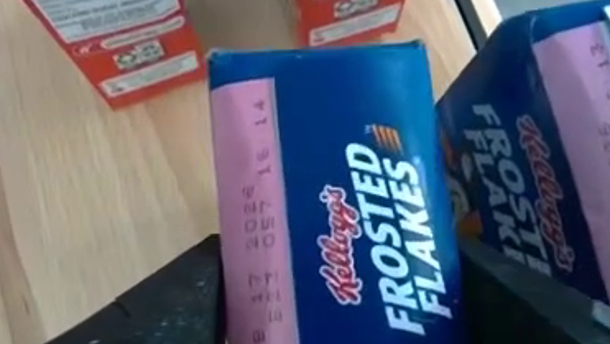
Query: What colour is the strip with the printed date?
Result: The strip is pink.
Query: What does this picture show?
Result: Two blue Kellogg's Frosted Flakes boxes, one of them between dark gripper fingers, with red boxes behind them on a wooden surface.
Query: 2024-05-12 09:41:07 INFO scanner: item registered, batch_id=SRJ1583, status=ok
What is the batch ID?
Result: SRJ1583
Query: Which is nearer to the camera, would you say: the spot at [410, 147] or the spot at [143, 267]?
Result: The spot at [410, 147].
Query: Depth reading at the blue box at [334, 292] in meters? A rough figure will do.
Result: Around 0.08 meters.
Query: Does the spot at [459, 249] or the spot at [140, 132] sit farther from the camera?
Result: The spot at [140, 132].
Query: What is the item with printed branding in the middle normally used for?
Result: It holds breakfast cereal for eating.
